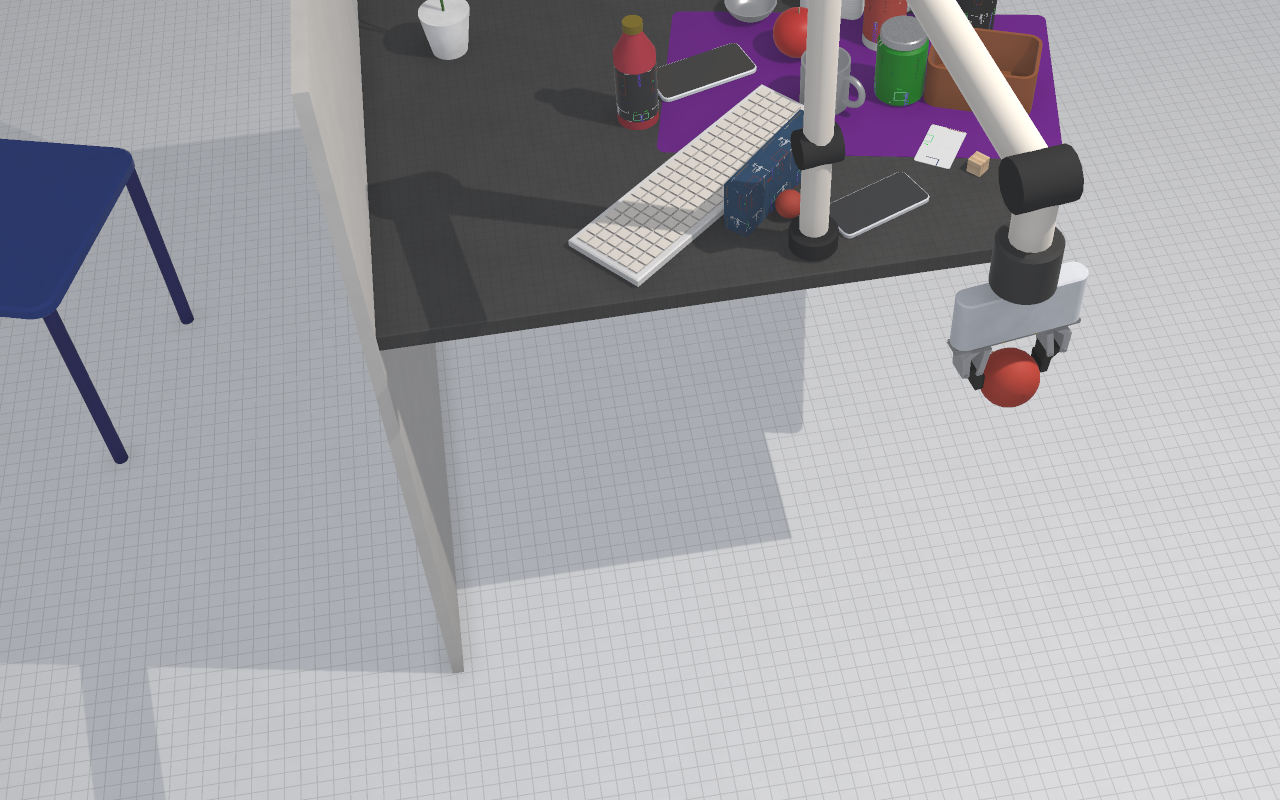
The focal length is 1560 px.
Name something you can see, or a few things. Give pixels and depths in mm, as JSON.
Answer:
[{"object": "keyboard", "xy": [682, 191], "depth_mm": 2232}, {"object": "box", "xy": [762, 181], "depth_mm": 2147}]

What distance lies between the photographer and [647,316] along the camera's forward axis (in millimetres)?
3289

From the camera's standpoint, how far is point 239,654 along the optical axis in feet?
9.204

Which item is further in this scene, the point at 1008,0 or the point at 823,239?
the point at 1008,0

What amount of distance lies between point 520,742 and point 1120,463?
4.114ft

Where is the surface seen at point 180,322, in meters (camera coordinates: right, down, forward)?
(-0.985, -0.166, 3.346)

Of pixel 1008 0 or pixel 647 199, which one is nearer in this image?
pixel 647 199

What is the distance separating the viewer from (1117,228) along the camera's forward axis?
133.34 inches

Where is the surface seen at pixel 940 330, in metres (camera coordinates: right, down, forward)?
(0.620, -0.143, 3.222)

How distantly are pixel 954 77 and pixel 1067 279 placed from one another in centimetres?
21.9

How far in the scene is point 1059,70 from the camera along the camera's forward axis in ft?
12.268

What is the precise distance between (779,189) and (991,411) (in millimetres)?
1054

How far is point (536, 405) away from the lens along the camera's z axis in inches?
123.88

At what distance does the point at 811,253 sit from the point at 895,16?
0.488 meters

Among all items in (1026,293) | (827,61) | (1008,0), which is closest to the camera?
(1026,293)

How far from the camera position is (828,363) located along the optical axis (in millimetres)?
3180

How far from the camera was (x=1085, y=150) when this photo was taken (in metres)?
3.553

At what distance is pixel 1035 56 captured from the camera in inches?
92.28
